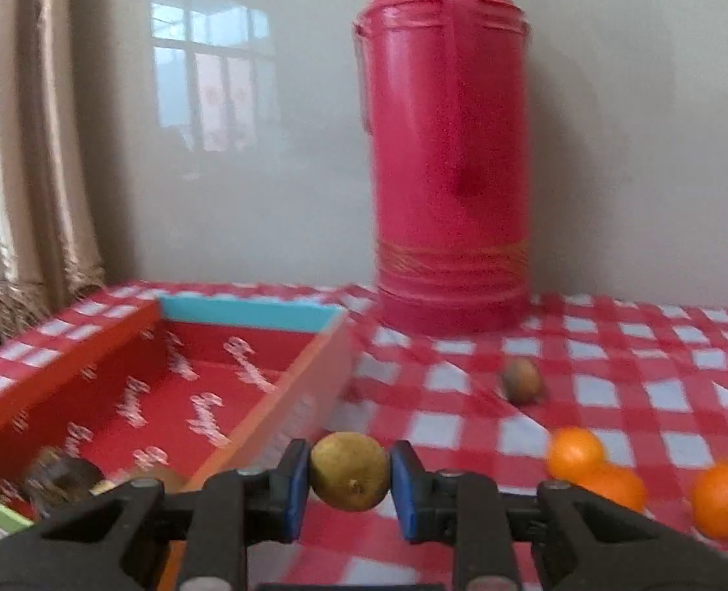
- depth from camera for the surface at (52, 578)
(Unit: cm) Answer in JSON.
- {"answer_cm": 4.8}
- What depth would a depth sensor at the camera report for the surface at (461, 63) (cm)? Answer in JSON.
- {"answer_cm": 31.6}
- Which one is deeper in the image, the surface at (68, 305) or the surface at (241, 391)? Answer in JSON.
- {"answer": "surface at (68, 305)"}
- dist the surface at (461, 63) to the surface at (52, 578) (cm)? Answer in JSON.
- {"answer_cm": 35.6}
- how far away is the surface at (27, 6) from the camera in this shot
(Unit: cm) Answer in JSON.
- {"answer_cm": 50.1}
- In three-dimensional space, how far apart are the surface at (241, 391) and the surface at (679, 388) (cm)? Answer in JSON.
- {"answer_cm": 32.7}
